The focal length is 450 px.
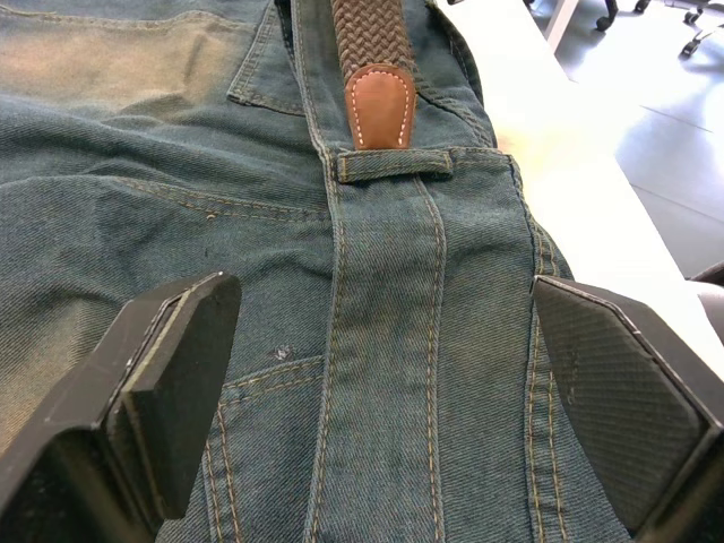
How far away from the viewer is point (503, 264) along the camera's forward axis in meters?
0.20

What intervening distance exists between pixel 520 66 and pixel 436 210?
0.21 m

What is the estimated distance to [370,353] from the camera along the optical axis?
17.5 centimetres

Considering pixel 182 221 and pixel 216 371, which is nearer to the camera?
pixel 216 371

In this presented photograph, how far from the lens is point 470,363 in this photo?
7.05 inches

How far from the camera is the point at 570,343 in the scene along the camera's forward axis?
0.09 meters

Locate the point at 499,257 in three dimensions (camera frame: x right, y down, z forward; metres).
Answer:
(0.063, -0.006, 0.202)

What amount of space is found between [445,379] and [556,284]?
9.1cm

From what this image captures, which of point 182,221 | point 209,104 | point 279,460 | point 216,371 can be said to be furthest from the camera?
point 209,104

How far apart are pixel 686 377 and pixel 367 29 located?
0.21m

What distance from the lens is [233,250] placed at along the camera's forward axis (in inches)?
7.71

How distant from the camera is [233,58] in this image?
0.30 m

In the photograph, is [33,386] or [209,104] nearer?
[33,386]

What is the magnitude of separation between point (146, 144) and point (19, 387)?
4.91 inches

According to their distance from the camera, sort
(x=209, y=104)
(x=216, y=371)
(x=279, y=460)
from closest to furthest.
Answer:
1. (x=216, y=371)
2. (x=279, y=460)
3. (x=209, y=104)

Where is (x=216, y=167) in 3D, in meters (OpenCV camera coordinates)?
(-0.071, -0.051, 0.221)

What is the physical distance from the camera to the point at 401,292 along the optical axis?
0.19 metres

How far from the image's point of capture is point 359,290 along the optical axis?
184 millimetres

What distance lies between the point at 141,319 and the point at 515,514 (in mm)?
137

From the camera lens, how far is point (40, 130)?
0.23 m

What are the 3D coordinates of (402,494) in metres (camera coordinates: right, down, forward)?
(0.014, 0.075, 0.149)

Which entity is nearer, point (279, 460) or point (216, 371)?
point (216, 371)

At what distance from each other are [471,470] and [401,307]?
0.07 metres
